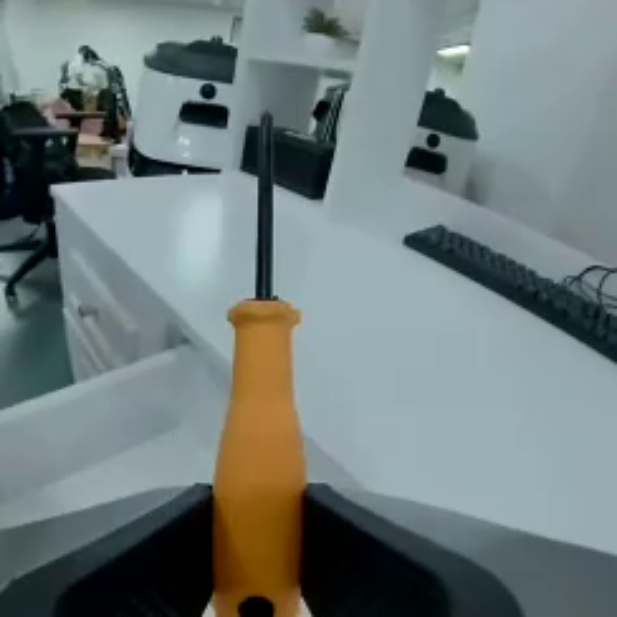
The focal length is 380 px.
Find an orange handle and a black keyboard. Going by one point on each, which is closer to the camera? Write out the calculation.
Orange handle: at (259, 484), depth ≈ 9.8 cm
Black keyboard: at (580, 317), depth ≈ 45.7 cm
Comparison: 9.8 < 45.7
Closer to the camera: orange handle
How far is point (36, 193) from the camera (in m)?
1.39
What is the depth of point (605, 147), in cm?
80.5
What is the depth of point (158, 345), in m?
0.38
